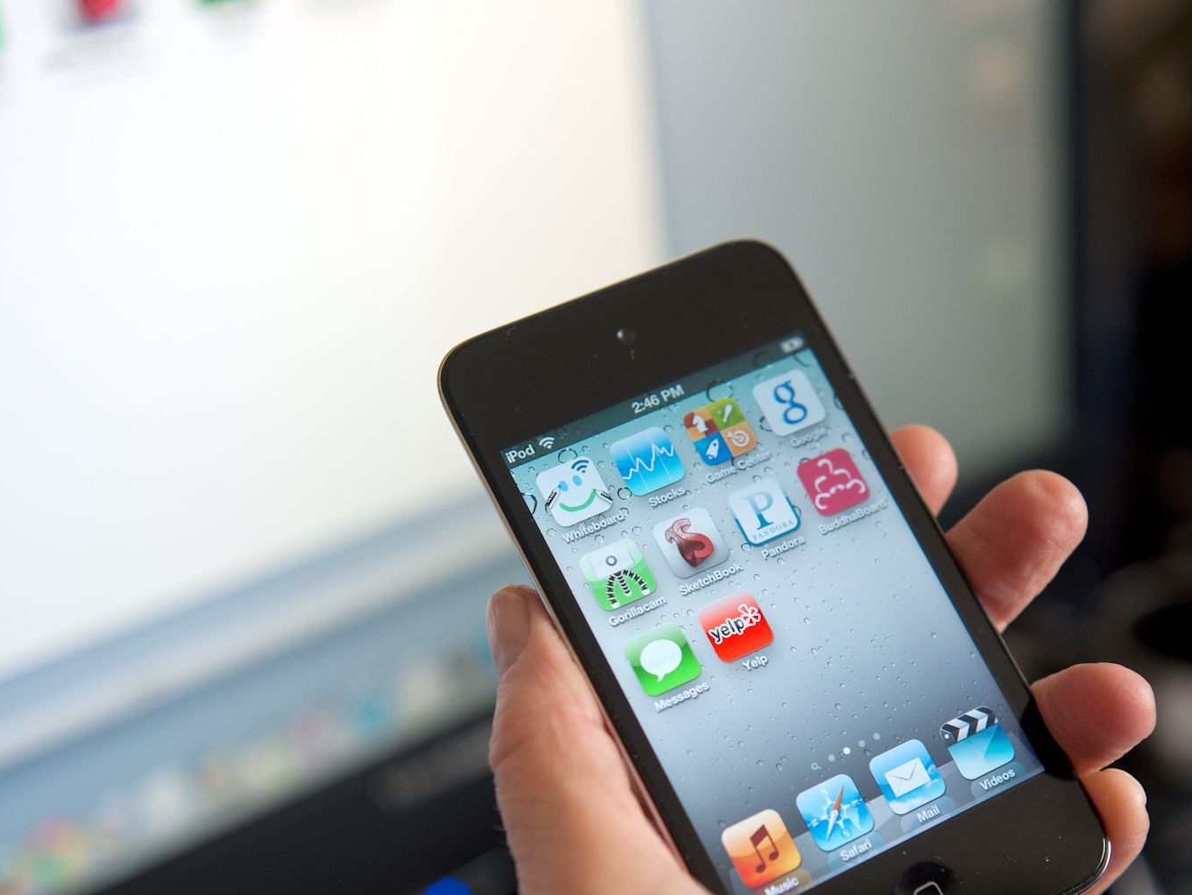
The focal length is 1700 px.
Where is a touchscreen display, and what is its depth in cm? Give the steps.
Pixel: (771, 618)
Opposite edges: (638, 400), (900, 836)
Size in pixels = sqrt((900 - 638)^2 + (836 - 400)^2) = 509 px
True size ≈ 7.2 cm
Distance = focal length * true size / size in pixels = 1700 * 7.2 / 509 = 24.0 cm
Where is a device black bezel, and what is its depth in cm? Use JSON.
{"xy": [669, 348], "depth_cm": 24.5}
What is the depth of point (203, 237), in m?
0.250
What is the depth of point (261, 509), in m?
0.268
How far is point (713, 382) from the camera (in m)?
0.246
